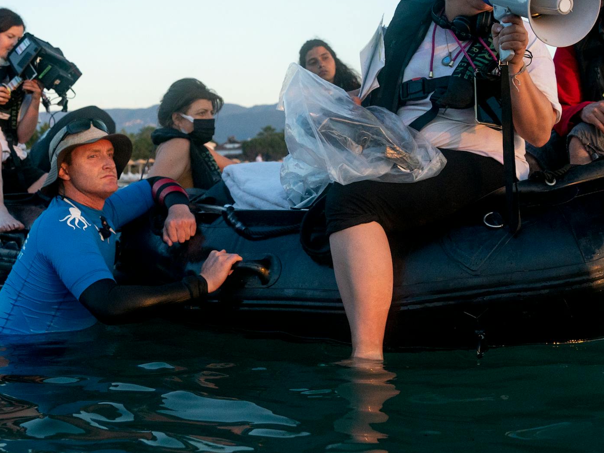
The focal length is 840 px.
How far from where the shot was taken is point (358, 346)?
3.53 metres

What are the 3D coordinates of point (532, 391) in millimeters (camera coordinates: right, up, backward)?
(839, -603, -3230)

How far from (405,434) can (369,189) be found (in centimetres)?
110

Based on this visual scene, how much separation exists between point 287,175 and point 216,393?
1.40 m

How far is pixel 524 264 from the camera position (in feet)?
11.7

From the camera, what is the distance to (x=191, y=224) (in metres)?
4.14

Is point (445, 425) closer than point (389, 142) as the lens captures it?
Yes

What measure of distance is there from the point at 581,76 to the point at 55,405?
118 inches

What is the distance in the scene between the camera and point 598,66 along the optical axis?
14.0 ft

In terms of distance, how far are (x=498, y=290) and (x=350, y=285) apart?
62 cm

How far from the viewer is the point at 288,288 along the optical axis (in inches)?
156

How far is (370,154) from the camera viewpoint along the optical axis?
355cm

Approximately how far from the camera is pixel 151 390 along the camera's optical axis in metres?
3.29

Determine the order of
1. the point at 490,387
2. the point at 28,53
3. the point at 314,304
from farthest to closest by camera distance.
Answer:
the point at 28,53, the point at 314,304, the point at 490,387

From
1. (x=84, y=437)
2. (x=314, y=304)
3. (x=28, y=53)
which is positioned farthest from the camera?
(x=28, y=53)

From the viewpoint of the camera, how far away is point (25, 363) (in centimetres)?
375

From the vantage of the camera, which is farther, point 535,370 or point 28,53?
point 28,53

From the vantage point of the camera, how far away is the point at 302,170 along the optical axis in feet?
13.9

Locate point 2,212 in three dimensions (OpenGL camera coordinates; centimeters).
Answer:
(-216, 10, -590)

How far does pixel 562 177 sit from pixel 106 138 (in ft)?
6.88

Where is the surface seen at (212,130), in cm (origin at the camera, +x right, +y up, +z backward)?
(-59, 64, -550)

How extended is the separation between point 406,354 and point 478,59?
4.32ft

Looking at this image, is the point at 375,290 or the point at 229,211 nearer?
the point at 375,290
